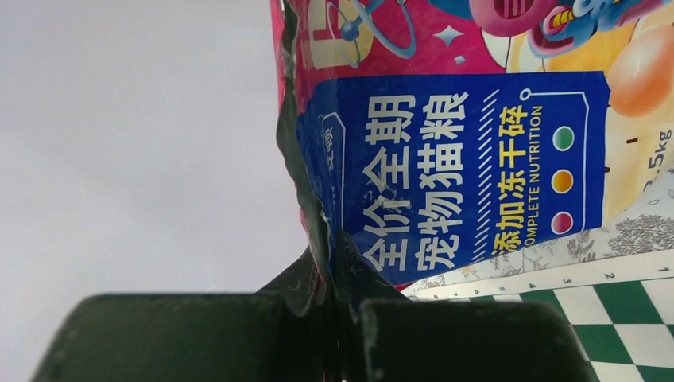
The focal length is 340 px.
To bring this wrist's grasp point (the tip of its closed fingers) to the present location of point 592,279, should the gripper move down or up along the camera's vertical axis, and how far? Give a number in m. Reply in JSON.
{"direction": "down", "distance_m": 0.059}

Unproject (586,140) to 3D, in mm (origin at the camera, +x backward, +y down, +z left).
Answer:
(-156, -25, -114)

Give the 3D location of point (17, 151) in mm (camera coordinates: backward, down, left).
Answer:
(-408, -52, 387)

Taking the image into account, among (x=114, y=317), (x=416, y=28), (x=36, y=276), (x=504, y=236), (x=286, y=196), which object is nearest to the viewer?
(x=114, y=317)

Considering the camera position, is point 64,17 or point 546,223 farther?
point 64,17

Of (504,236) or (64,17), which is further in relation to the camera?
(64,17)

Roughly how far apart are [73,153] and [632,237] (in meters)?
0.61

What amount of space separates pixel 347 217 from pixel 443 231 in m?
0.04

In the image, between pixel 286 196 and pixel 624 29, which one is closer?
pixel 624 29

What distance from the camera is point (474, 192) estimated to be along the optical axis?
0.501 ft

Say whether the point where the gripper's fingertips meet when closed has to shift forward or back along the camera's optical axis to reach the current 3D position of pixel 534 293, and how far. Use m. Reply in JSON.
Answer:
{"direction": "forward", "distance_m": 0.208}

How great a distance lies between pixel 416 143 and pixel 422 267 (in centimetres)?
5.5

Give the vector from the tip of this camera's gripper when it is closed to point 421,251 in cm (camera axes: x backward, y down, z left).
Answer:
(-0.4, 0.7, -3.9)

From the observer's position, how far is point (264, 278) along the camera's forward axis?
0.64 m

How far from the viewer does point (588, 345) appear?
32.6 centimetres

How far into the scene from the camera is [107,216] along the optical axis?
1.551 ft

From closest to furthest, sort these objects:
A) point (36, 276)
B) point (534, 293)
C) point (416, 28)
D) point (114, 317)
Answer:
point (114, 317), point (416, 28), point (534, 293), point (36, 276)

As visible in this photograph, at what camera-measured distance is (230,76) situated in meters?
0.54

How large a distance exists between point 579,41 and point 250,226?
0.54m

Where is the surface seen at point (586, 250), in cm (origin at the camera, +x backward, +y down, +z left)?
(-30.7, 5.1, -22.5)

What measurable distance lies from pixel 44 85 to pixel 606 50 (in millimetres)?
546

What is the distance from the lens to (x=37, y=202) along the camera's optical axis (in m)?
0.43

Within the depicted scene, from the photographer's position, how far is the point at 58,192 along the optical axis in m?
0.44

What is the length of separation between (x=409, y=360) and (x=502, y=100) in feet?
0.47

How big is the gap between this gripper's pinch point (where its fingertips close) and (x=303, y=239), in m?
0.53

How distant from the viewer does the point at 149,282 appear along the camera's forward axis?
20.50 inches

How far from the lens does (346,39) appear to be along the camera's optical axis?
128mm
